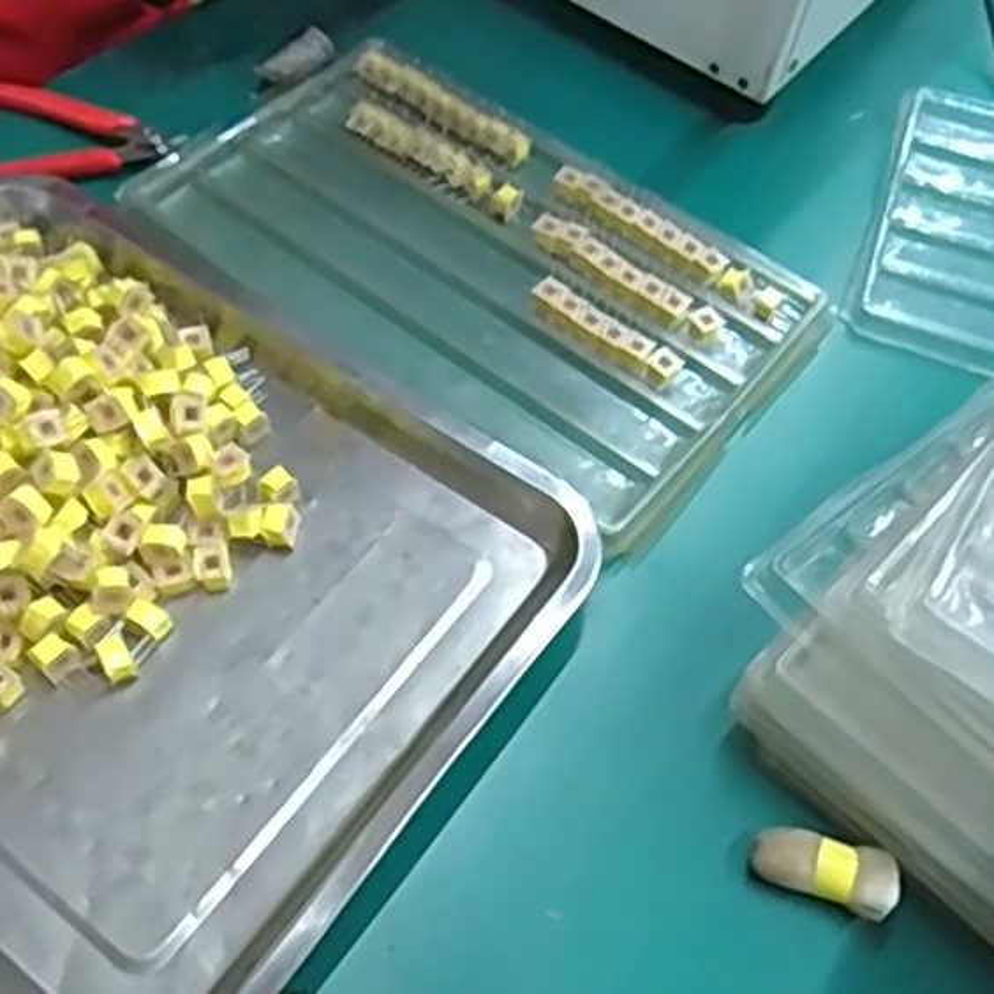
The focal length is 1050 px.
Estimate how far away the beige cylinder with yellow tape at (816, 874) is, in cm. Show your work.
Endpoints: (753, 844), (901, 893)
Real size ≈ 5.7 cm
Size in the image = √((901 - 753)² + (893 - 844)²) = 156 px
Distance = focal length · real size / size in the image = 1050 · 5.7 / 156 = 38.4 cm
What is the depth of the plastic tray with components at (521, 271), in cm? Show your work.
Endpoints: (263, 103), (729, 447)
Real size ≈ 30.3 cm
Size in the image = √((729 - 263)² + (447 - 103)²) = 579 px
Distance = focal length · real size / size in the image = 1050 · 30.3 / 579 = 54.9 cm
